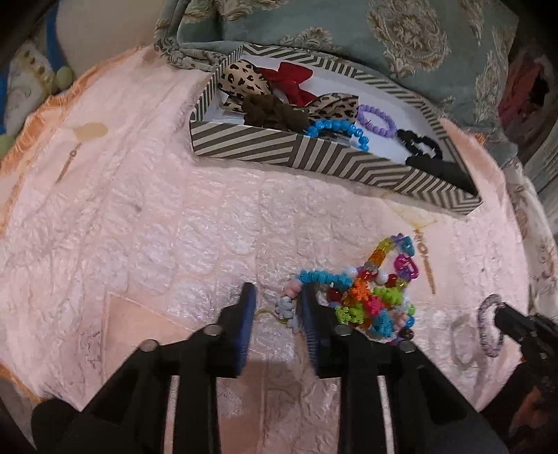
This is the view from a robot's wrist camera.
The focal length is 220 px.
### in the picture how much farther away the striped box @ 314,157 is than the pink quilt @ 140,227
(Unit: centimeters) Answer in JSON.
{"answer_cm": 4.2}

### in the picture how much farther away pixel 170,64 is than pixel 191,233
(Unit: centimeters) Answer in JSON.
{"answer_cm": 11.4}

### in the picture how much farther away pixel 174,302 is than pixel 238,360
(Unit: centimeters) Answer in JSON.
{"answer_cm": 3.7}

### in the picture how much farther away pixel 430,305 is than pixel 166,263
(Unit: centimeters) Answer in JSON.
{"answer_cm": 2.4}

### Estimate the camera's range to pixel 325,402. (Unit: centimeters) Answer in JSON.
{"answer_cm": 9.3}

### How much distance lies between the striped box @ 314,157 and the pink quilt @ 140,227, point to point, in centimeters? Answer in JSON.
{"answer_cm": 13.0}

